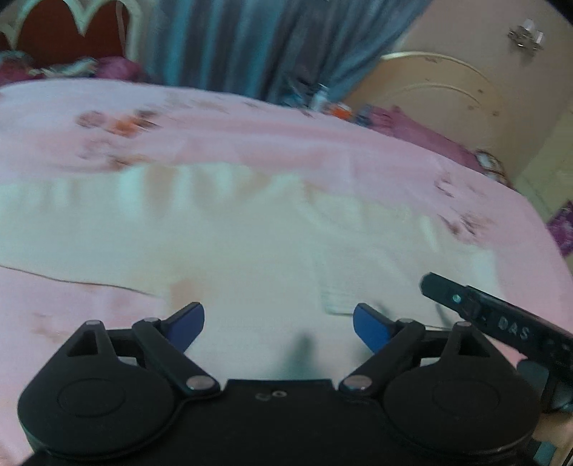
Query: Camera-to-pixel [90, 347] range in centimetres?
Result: 7.5 cm
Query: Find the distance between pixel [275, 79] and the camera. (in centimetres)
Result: 123.1 cm
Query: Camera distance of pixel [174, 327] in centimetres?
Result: 10.5 cm
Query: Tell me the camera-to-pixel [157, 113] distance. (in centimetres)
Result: 28.2 cm
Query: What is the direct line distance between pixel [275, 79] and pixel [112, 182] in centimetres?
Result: 131.6 cm
